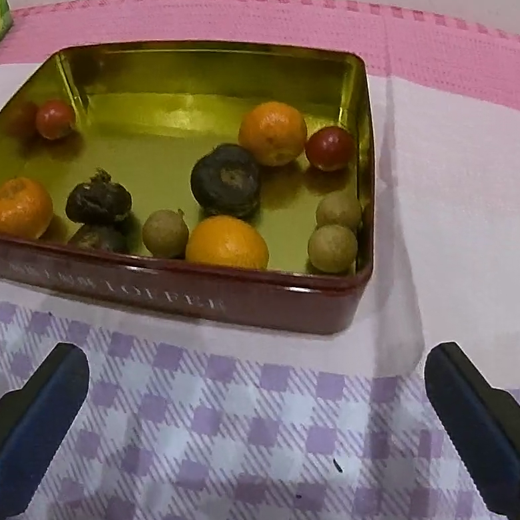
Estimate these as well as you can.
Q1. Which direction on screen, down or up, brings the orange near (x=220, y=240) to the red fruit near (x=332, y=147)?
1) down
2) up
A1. 2

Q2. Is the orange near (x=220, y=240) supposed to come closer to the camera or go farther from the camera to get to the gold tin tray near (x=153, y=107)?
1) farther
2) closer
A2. 1

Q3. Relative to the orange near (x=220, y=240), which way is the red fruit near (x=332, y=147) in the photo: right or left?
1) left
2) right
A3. 2

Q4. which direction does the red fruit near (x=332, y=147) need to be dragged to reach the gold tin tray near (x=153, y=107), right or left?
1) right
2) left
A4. 2

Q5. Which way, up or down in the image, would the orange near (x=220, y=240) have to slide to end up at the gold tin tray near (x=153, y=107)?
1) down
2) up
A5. 2

